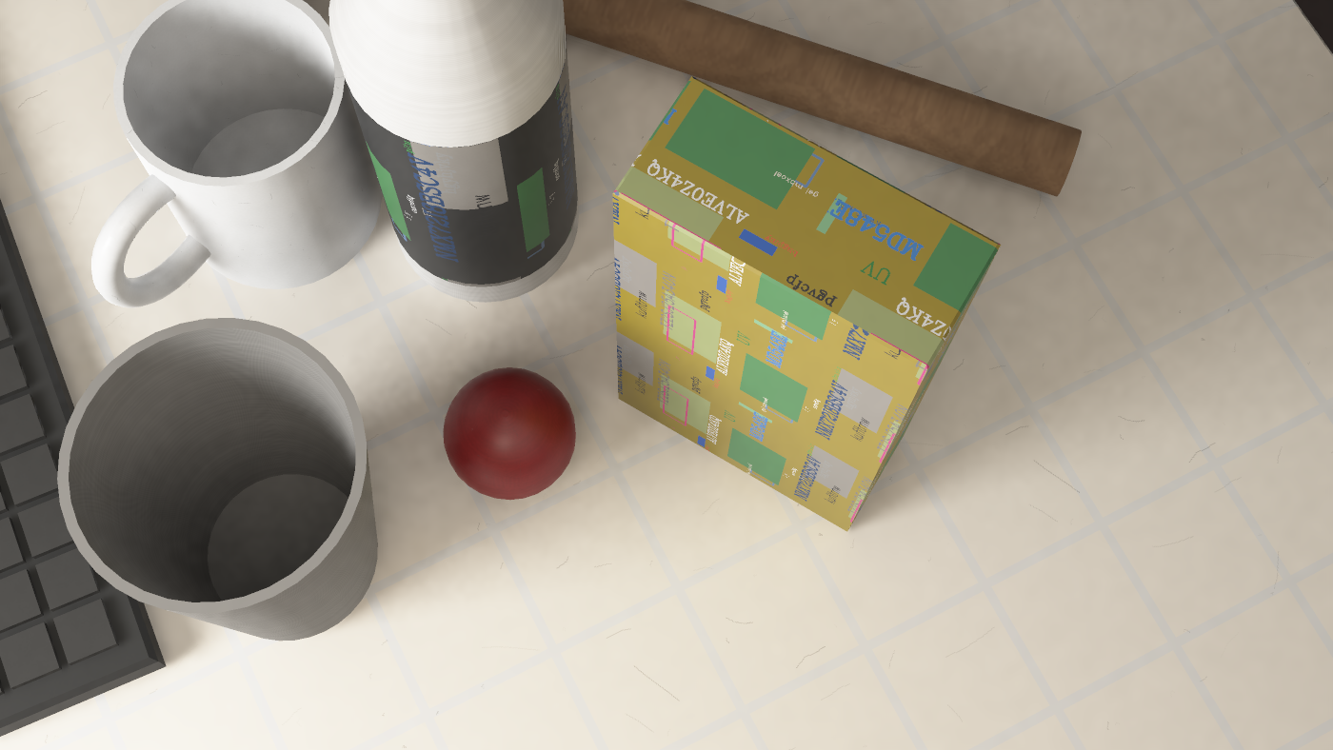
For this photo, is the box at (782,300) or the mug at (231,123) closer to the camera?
the box
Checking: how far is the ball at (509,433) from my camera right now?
55.8 cm
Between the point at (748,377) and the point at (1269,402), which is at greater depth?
the point at (1269,402)
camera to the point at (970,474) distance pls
60.1 cm
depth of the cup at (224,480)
57.7 cm
